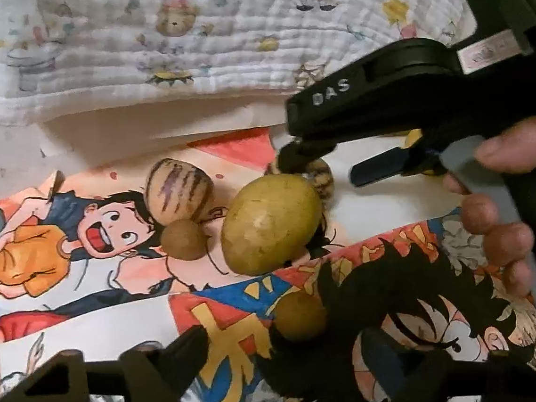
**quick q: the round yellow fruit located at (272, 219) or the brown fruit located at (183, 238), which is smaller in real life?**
the brown fruit

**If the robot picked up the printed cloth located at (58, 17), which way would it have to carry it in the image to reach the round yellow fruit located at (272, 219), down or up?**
down

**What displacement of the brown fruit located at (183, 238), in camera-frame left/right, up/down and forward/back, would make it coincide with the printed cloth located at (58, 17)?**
left by 0.065 metres / up by 0.127 metres / back by 0.083 metres

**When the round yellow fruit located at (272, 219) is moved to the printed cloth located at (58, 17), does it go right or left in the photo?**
left

